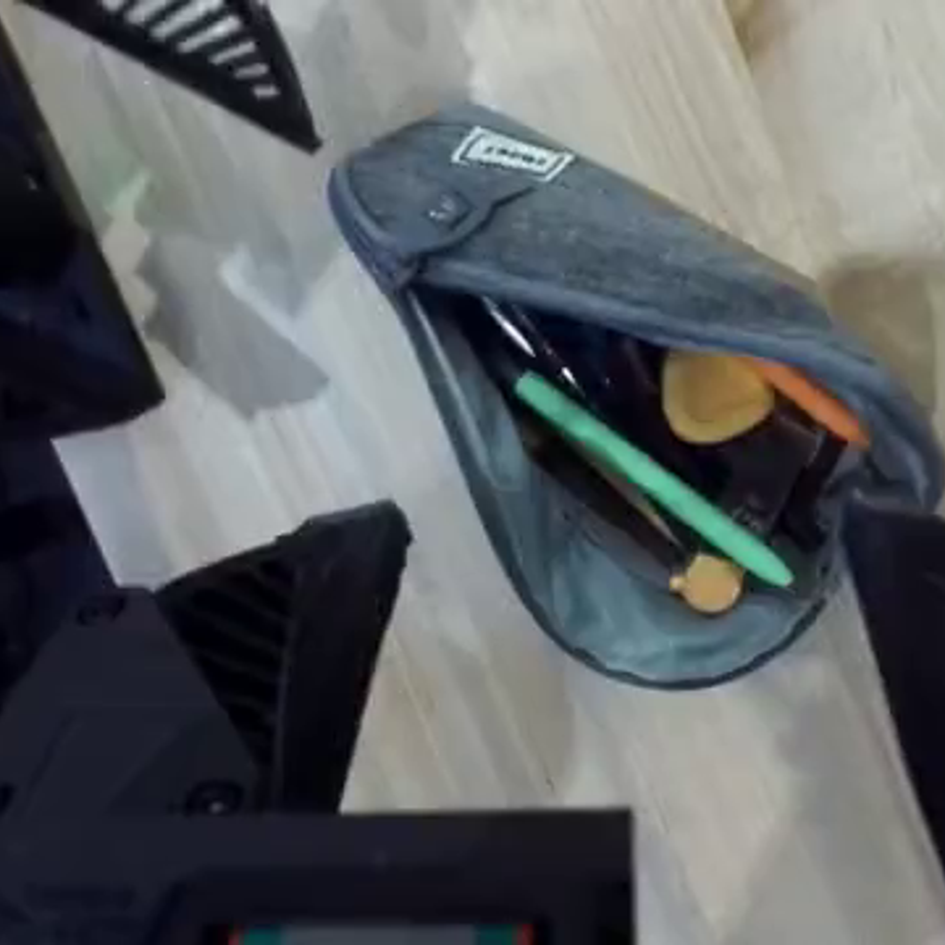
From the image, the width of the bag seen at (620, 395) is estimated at 11.2 centimetres.
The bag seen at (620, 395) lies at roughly 33.8 centimetres from the camera.
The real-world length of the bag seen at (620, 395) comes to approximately 21.7 centimetres.
